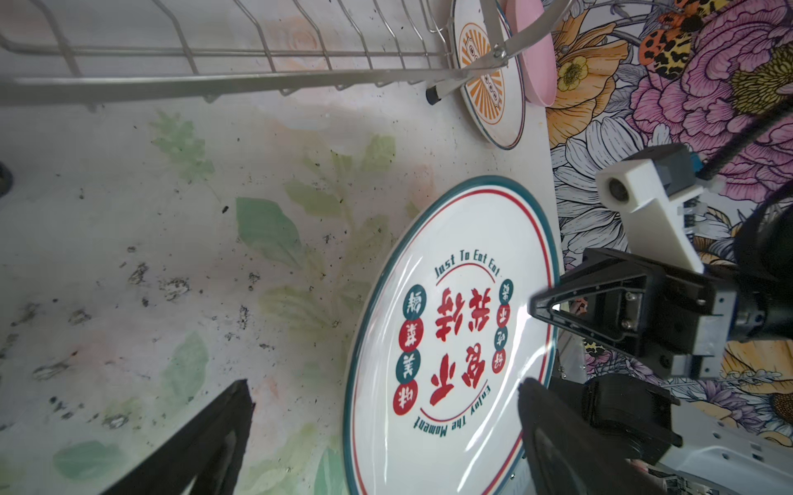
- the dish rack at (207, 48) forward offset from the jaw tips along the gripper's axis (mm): 125
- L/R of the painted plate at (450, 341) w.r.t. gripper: right
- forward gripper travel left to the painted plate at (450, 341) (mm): 65
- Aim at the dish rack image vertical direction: up
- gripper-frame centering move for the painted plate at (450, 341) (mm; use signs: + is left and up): (-41, -42)
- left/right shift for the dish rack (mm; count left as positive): +98
